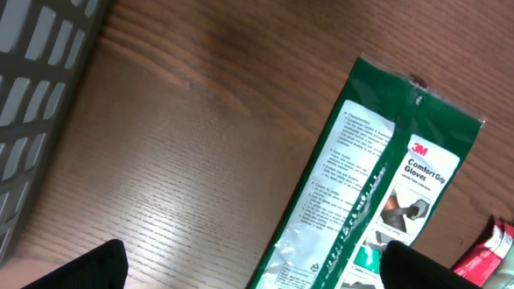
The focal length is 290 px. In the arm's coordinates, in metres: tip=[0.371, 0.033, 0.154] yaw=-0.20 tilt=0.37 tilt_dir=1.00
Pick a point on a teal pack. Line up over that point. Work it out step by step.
Teal pack: at (396, 140)
Where the gripper would land: (225, 173)
Gap right in the picture ~ 0.152 m
Gap up in the picture ~ 0.031 m
Picture right, in the arm's axes = (cos(yaw), sin(yaw)) = (cos(-0.20), sin(-0.20)) = (0.980, -0.199)
Picture up, in the arm's axes = (-sin(yaw), cos(yaw)) = (0.199, 0.980)
Move = gap right * picture right + gap up * picture up = 0.152 * (0.980, -0.199) + 0.031 * (0.199, 0.980) = (0.155, 0.000) m
Goal = tip + move = (0.371, 0.033) + (0.155, 0.000) = (0.526, 0.033) m
Length of the move = sqrt(0.155**2 + 0.000**2) = 0.155 m
Lined up to begin with (within 0.02 m)? 0.155 >= 0.02, so no
